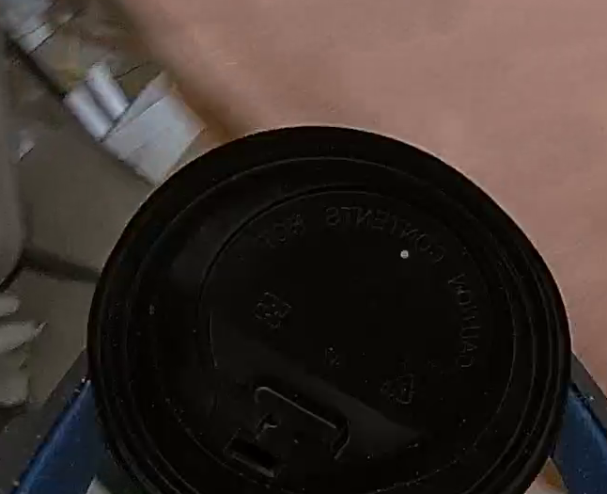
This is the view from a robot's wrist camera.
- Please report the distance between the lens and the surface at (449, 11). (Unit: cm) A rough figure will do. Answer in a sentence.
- The surface at (449, 11) lies at roughly 24 centimeters from the camera.
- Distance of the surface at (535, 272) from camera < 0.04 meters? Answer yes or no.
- No.
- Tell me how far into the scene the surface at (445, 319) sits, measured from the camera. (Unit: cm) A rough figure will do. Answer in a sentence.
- The surface at (445, 319) is at a depth of 11 centimeters.
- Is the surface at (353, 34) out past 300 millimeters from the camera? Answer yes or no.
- No.
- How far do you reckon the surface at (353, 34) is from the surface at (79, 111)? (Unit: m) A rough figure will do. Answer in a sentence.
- The Euclidean distance from the surface at (353, 34) to the surface at (79, 111) measures 0.77 meters.
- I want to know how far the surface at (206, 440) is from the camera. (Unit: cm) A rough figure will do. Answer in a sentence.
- The distance between the lens and the surface at (206, 440) is 11 centimeters.
